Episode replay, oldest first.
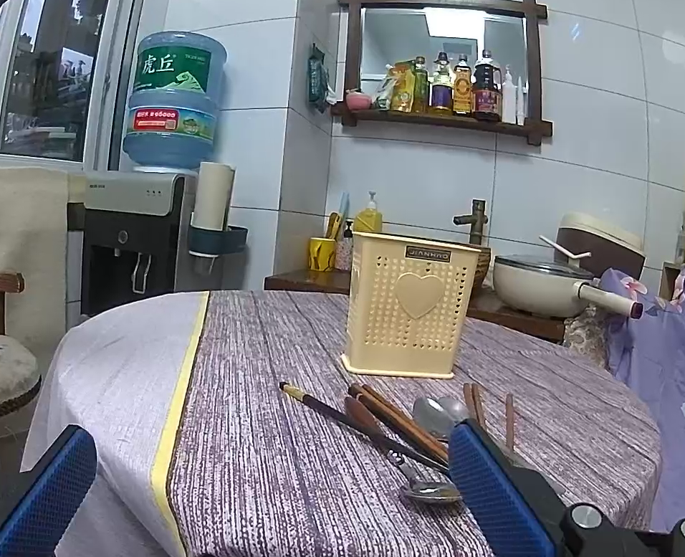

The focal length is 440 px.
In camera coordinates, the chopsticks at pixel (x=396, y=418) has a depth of 0.364m.
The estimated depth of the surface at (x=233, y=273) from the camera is 1.267m.
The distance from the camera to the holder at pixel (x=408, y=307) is 0.485m.
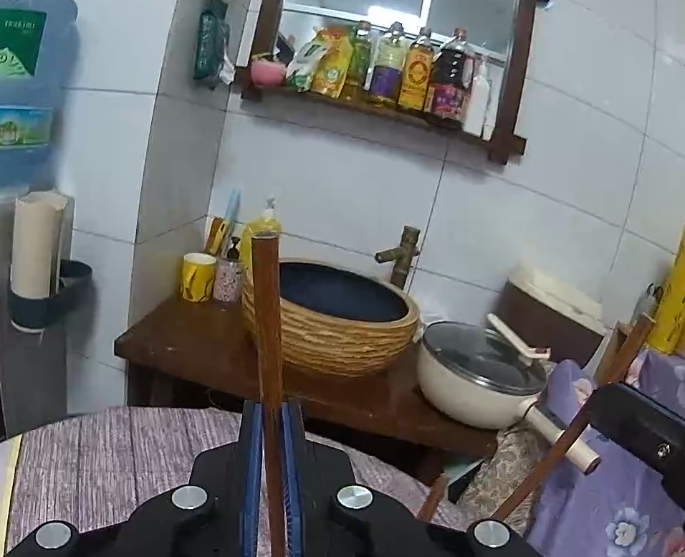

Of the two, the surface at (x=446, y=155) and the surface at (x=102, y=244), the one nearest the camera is the surface at (x=102, y=244).
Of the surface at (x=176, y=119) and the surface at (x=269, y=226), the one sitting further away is the surface at (x=269, y=226).
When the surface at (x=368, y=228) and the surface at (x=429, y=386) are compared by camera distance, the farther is the surface at (x=368, y=228).
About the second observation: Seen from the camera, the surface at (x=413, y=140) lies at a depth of 1.100m.
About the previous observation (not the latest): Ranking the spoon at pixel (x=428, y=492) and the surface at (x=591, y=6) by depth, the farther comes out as the surface at (x=591, y=6).
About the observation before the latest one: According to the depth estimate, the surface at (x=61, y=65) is 0.961m from the camera.
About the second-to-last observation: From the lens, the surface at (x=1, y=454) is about 0.724m away.
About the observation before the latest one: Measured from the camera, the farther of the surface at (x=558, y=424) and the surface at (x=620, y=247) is the surface at (x=620, y=247).
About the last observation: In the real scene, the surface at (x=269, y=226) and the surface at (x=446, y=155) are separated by 0.499m, point to point.
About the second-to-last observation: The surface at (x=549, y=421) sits 0.401m from the camera.
